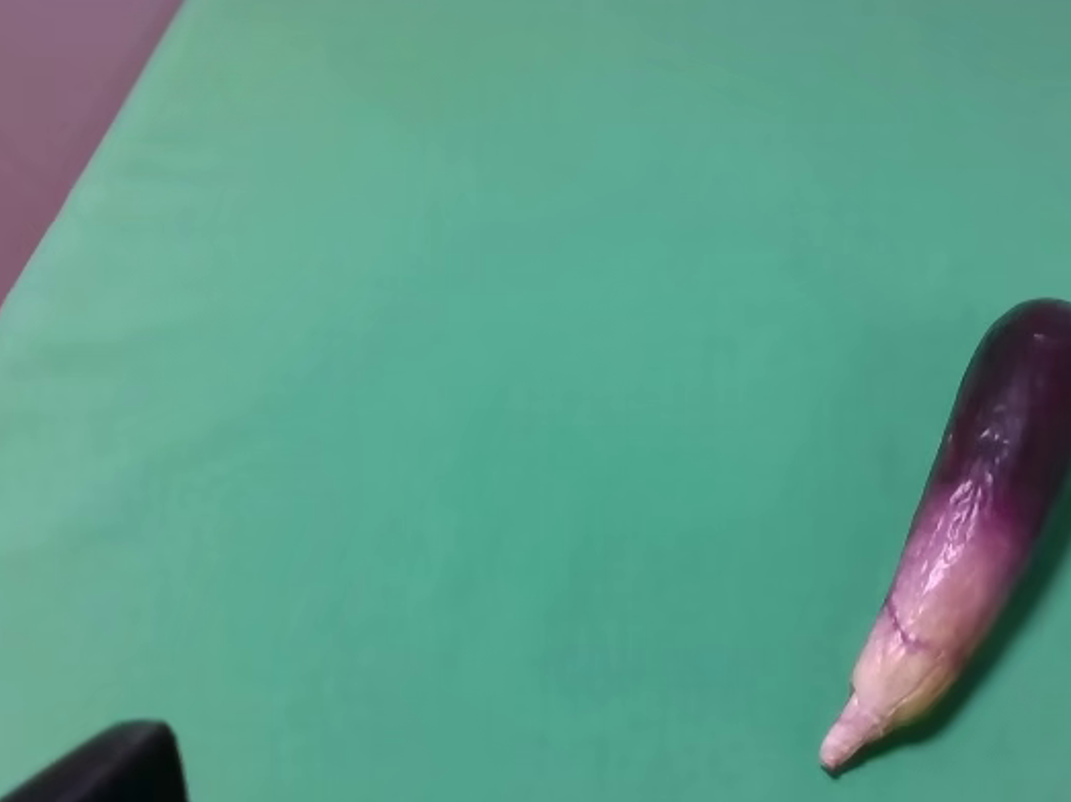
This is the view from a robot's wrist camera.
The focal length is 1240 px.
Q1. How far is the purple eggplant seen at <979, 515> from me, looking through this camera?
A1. 0.357 m

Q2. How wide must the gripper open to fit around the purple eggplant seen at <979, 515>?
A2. 0.034 m

